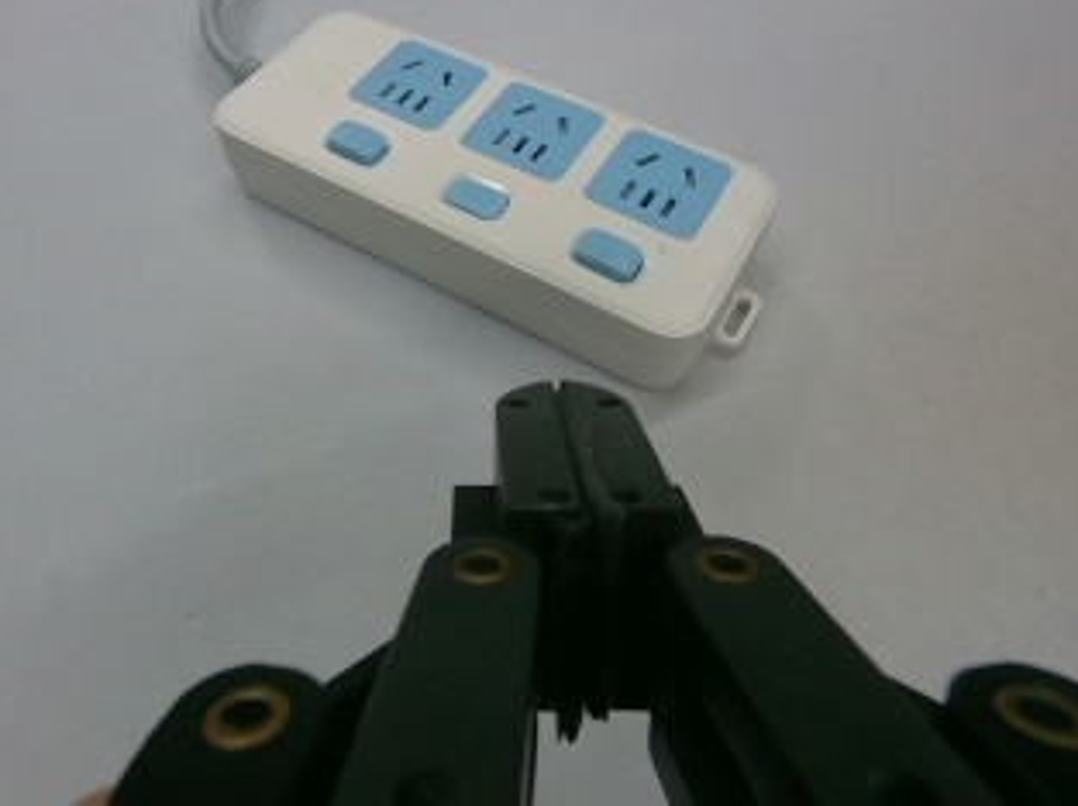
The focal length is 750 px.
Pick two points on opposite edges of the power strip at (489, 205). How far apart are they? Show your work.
Real span ≈ 7.4 cm
Opposite edges: (454, 294), (538, 83)
Apparent span = √((538 - 454)² + (294 - 83)²) = 227 px
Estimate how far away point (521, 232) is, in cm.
20.8
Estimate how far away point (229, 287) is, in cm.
23.4
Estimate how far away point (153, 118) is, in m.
0.273
